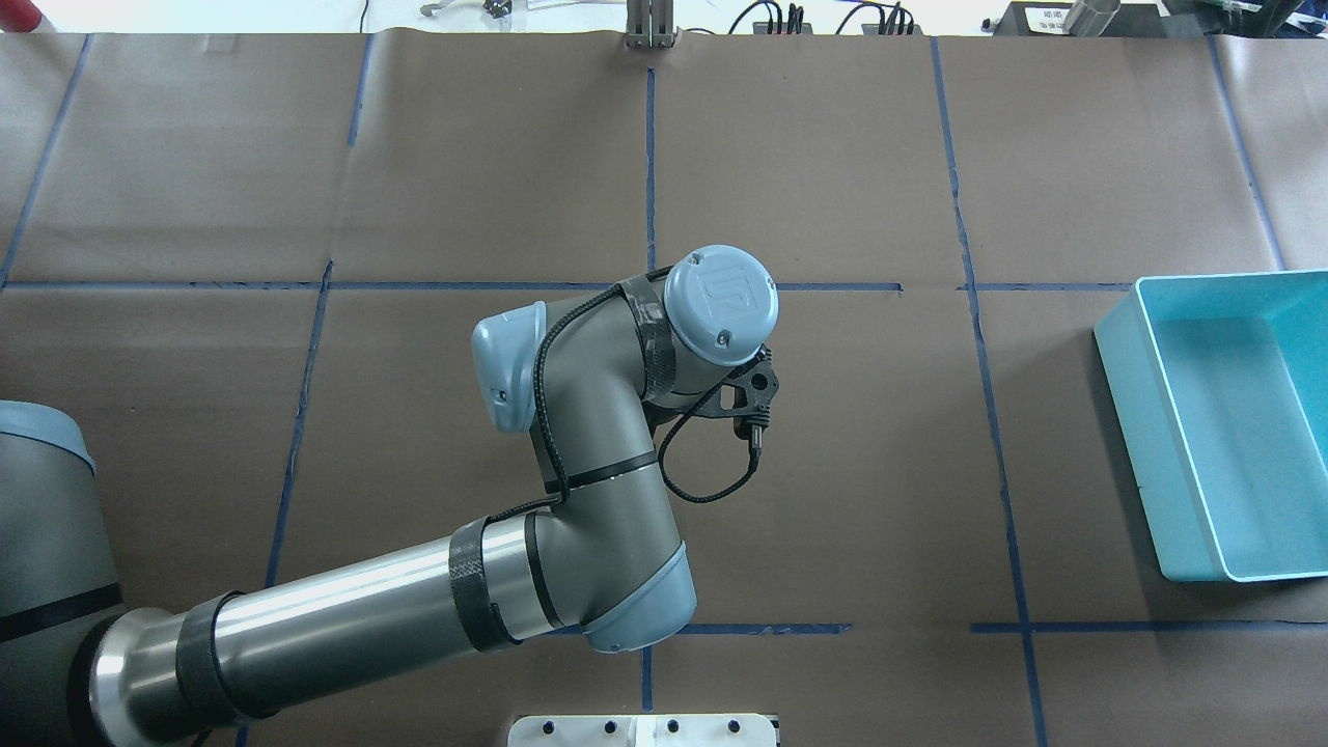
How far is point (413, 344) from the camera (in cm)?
86.4
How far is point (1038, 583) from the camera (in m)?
0.779
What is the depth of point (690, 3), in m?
1.199
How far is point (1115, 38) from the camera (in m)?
1.044
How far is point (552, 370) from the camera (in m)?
0.438
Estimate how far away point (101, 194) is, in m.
0.934
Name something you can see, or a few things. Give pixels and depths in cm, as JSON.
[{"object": "aluminium frame post", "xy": [648, 23], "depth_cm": 99.1}, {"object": "red cylinder bottle", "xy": [16, 16], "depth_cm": 114.1}]
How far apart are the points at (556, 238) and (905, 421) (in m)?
0.482
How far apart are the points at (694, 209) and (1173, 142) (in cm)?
65.8
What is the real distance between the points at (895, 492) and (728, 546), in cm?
19.7
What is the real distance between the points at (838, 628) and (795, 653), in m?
0.053
